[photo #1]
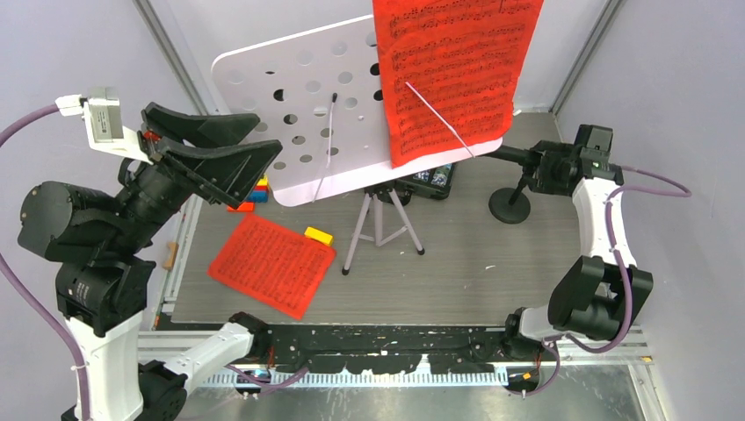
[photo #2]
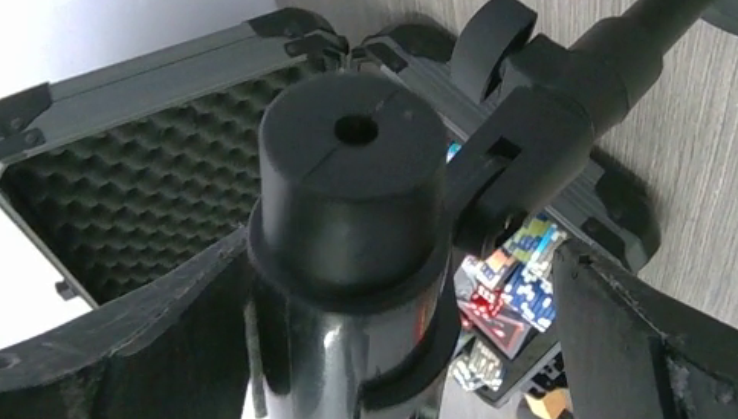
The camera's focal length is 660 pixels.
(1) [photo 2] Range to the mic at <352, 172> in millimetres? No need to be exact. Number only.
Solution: 88
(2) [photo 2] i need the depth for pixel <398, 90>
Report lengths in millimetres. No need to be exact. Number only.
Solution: 97
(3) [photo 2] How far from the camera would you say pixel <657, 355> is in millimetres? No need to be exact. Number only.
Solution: 80
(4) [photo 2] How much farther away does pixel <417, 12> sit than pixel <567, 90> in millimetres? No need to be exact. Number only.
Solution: 264
